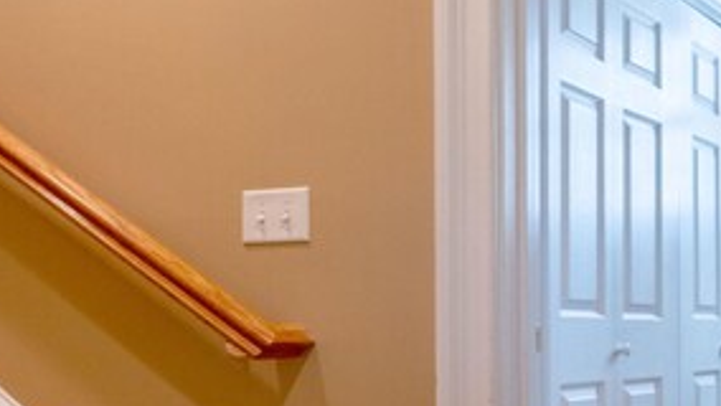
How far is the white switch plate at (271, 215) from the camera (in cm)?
227.9
